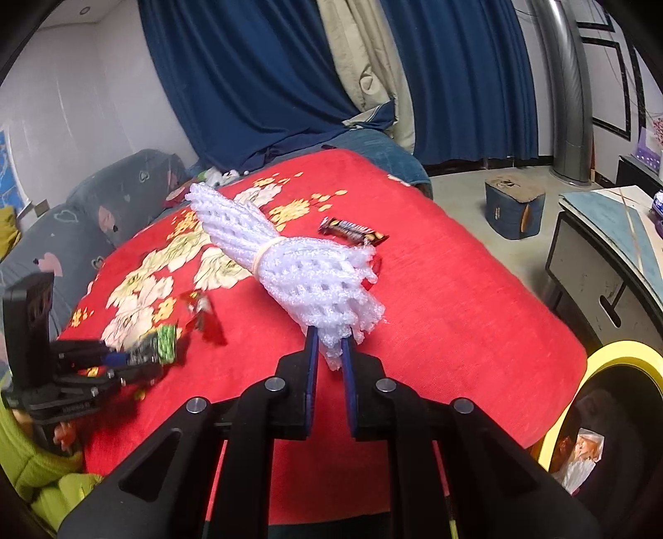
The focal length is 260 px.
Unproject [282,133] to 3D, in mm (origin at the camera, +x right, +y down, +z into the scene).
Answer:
(-302, -888, 1432)

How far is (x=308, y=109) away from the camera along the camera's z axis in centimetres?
143.6

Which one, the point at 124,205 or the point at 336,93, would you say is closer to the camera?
the point at 124,205

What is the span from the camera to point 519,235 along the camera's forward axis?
3.189 feet

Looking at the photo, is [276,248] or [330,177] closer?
[276,248]

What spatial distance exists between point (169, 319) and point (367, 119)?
1.49m

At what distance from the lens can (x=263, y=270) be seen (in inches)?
5.22

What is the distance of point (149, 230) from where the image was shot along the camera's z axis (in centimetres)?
59.8

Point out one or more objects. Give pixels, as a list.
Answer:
- yellow-rimmed bin (618, 353)

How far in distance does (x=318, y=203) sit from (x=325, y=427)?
31.3 centimetres

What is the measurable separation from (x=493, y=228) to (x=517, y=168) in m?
1.04

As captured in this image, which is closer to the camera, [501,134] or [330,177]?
[330,177]

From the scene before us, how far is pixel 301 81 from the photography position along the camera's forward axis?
1308 mm

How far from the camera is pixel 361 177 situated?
0.41m

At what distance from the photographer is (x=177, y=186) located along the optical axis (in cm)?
151.6

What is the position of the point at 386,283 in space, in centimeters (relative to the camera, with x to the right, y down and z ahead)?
(4.9, 0.9, 21.4)

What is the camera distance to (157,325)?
250mm

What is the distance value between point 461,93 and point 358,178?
1.63m
